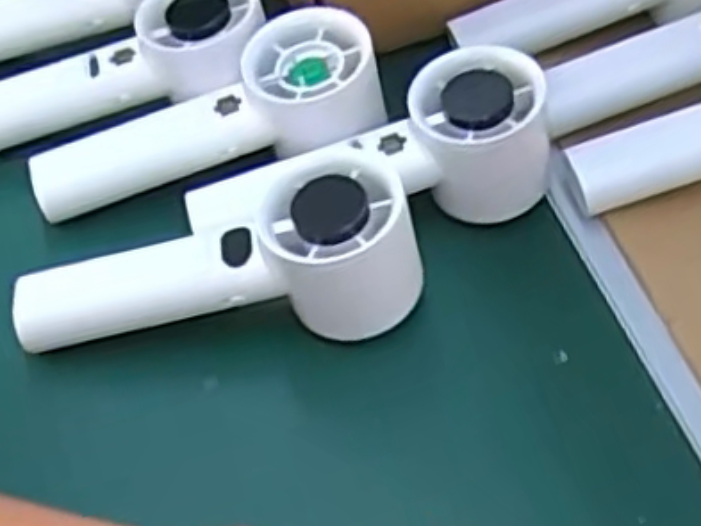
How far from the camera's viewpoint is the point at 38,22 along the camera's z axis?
0.52 meters

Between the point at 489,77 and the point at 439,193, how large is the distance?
0.05 m

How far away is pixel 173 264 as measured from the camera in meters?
0.40

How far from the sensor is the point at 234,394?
0.44 m

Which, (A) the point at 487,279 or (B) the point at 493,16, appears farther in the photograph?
(B) the point at 493,16

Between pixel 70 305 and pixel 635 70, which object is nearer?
pixel 70 305

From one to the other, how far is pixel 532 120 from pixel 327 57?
97mm

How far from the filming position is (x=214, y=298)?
1.296 ft

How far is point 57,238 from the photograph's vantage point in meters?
0.45

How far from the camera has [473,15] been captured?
0.51m

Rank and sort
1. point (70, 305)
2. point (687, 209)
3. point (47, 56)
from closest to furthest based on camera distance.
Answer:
point (70, 305) → point (687, 209) → point (47, 56)

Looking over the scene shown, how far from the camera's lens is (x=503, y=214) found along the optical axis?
1.457 ft

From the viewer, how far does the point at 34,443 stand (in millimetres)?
434

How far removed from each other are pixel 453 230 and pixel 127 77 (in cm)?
16.5

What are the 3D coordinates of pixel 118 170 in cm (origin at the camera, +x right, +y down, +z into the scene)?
(-10.4, -4.2, 45.8)

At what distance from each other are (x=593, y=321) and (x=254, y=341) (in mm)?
146

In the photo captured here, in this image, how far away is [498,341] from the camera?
17.38 inches

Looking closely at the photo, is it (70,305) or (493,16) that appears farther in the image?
(493,16)

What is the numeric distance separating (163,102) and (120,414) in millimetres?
141

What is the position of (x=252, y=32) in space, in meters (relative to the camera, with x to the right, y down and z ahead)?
(-0.044, -0.102, 0.453)

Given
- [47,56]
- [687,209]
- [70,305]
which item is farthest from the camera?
[47,56]

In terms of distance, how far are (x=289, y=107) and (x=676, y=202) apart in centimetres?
17.3

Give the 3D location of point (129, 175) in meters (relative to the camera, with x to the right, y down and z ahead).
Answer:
(-0.099, -0.039, 0.456)
